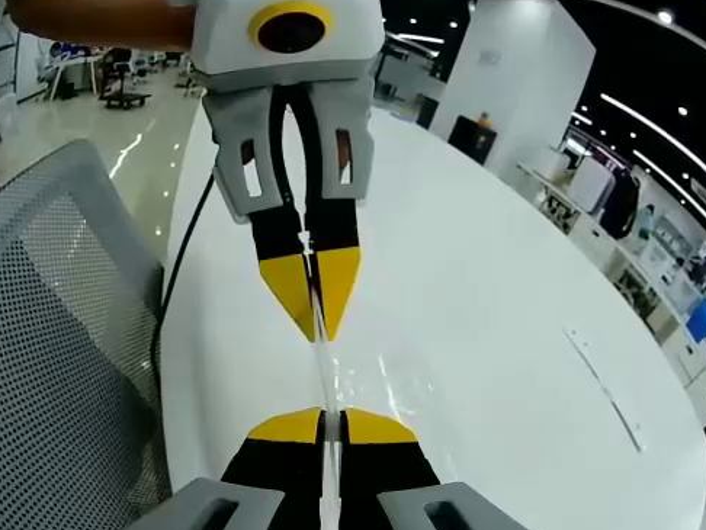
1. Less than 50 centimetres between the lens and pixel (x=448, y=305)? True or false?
true
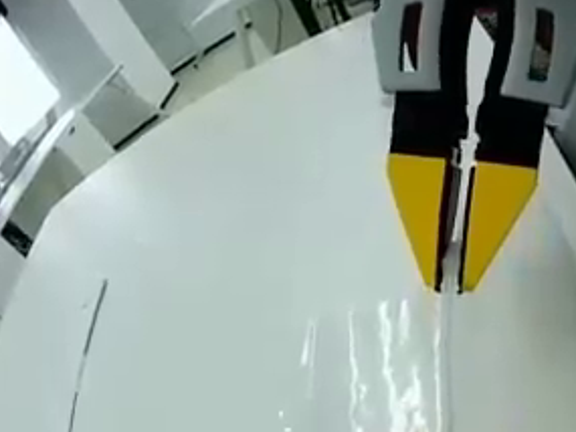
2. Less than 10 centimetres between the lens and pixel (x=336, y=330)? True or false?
false
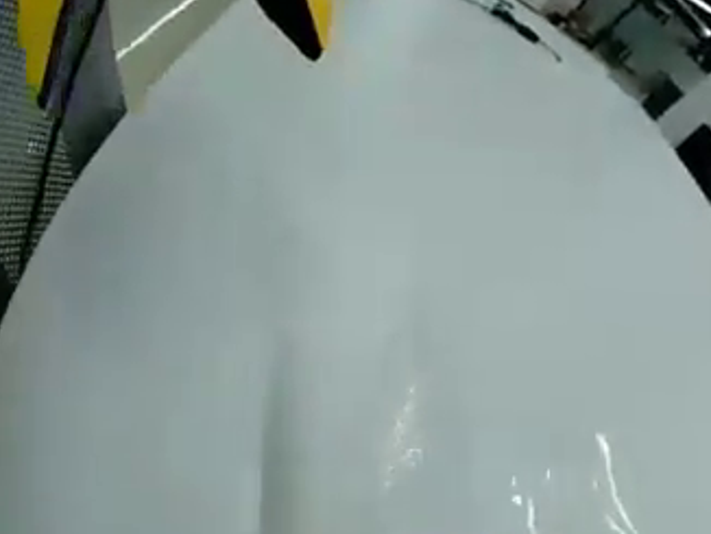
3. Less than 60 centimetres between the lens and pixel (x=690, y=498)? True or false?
true
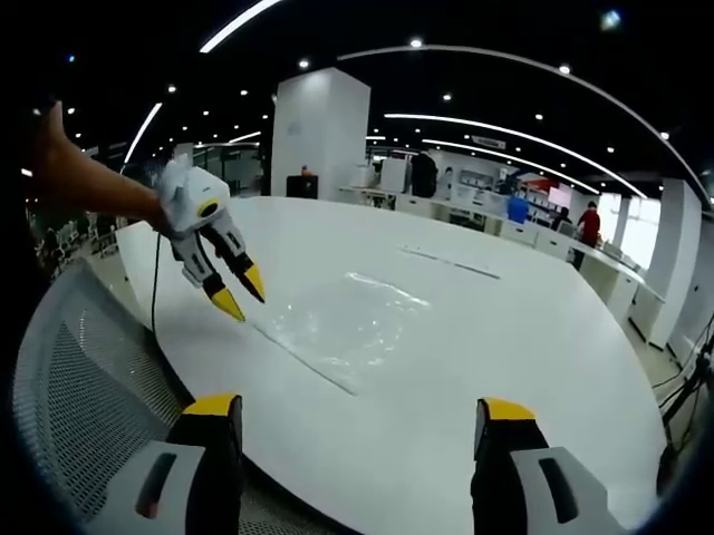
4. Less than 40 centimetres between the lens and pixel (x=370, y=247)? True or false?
false
